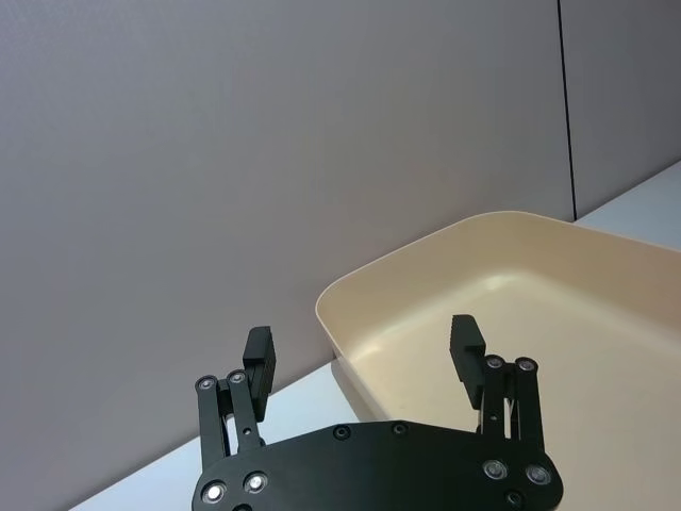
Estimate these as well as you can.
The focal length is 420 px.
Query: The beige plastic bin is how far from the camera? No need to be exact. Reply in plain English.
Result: The z-distance from the camera to the beige plastic bin is 38 cm.
